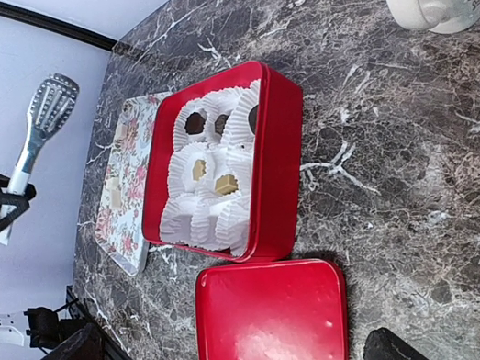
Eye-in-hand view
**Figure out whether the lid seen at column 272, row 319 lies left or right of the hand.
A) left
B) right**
B

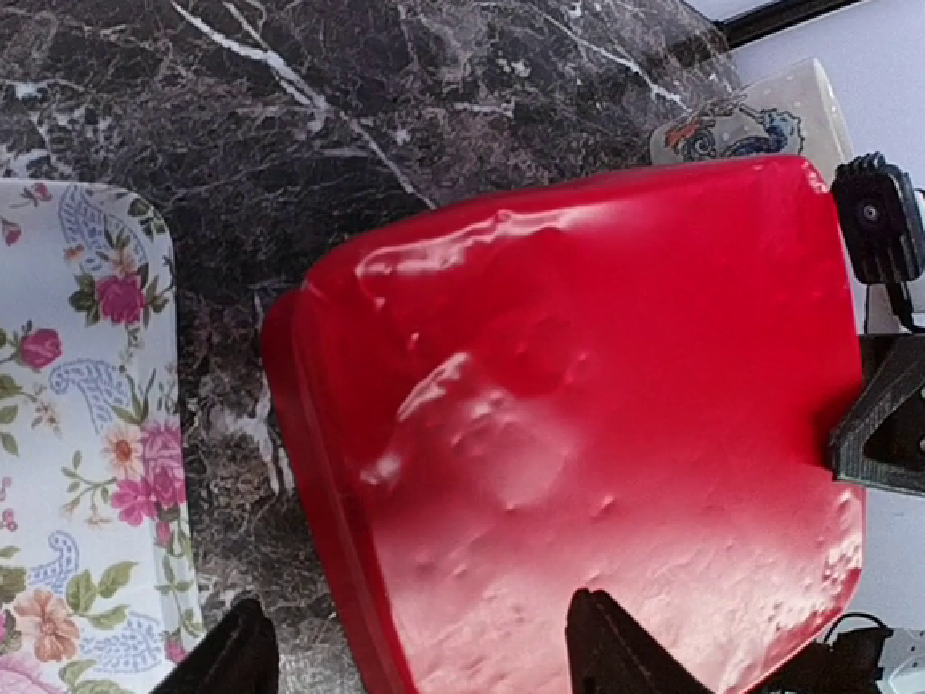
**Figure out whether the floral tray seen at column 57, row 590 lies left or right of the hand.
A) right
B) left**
B

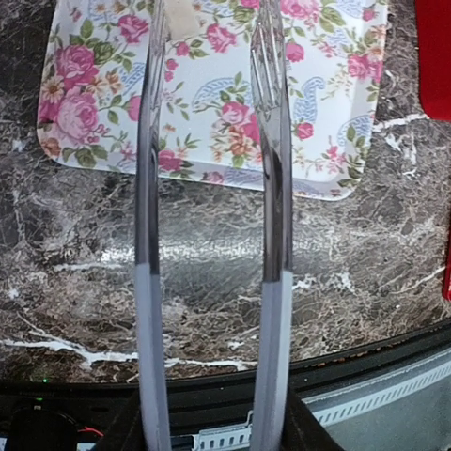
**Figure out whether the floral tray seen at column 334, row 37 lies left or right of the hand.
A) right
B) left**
A

